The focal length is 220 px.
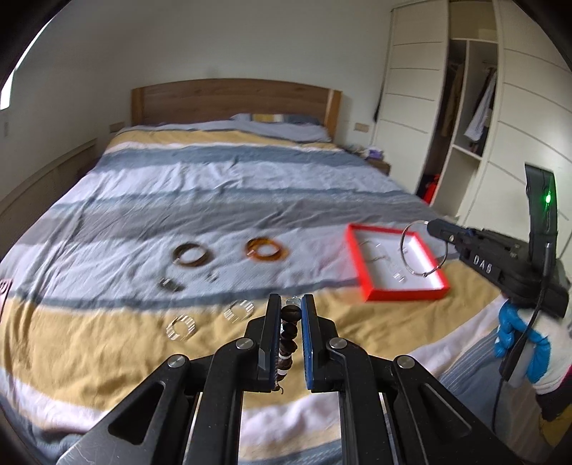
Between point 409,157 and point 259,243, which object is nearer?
point 259,243

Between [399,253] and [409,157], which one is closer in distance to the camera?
[399,253]

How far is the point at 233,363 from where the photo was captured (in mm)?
63

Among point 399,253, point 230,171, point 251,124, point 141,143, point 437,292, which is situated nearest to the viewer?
point 437,292

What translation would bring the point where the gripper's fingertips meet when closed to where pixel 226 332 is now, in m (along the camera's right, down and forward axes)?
(-0.093, 0.094, 0.161)

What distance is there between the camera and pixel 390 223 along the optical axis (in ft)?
2.074

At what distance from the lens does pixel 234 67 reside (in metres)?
1.335

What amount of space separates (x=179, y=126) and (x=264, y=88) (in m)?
0.763

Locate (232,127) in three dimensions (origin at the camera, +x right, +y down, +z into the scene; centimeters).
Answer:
(-41.0, -82.5, 136.5)

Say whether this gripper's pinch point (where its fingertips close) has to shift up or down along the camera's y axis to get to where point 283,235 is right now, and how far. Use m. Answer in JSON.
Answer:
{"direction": "up", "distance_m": 0.055}

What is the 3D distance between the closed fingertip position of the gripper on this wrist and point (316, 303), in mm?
245

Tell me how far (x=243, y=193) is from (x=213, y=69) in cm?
148.8

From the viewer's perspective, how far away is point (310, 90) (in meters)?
1.581

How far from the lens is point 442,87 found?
3.446ft

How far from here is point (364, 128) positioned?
6.454 feet

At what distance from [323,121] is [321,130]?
0.947ft

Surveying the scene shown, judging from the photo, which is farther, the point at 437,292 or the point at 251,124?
the point at 251,124

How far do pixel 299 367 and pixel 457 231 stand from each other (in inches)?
9.97

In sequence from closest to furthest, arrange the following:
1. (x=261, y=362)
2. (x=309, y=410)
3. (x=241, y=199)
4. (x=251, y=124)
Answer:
(x=261, y=362) → (x=309, y=410) → (x=241, y=199) → (x=251, y=124)

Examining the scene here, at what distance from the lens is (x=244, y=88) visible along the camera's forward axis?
1451 millimetres

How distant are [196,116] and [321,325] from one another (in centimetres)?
192.6

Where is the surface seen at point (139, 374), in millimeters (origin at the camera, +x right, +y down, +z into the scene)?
(-203, 175, 204)

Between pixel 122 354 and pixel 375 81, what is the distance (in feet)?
8.325

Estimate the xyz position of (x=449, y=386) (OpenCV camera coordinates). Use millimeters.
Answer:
(254, 227, 226)

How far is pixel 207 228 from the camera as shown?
1.617ft

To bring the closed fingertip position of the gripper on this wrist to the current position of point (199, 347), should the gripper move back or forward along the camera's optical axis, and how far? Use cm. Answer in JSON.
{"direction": "forward", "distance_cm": 13.1}

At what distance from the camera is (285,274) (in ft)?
1.353
